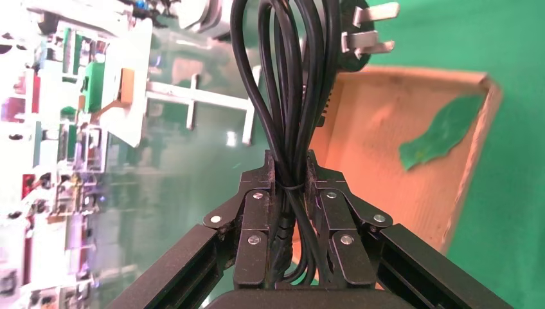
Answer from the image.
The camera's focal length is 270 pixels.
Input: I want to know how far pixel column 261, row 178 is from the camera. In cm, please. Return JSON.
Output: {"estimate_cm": 13.3}
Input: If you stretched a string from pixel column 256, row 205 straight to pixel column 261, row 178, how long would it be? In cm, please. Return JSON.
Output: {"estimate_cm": 2.4}
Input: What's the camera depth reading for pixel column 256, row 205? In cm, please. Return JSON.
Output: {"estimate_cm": 11.1}
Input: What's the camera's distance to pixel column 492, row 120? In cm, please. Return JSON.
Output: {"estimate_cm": 26.1}
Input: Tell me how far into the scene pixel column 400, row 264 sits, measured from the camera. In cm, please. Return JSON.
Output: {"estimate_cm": 9.4}
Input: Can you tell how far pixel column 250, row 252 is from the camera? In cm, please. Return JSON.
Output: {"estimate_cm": 8.7}
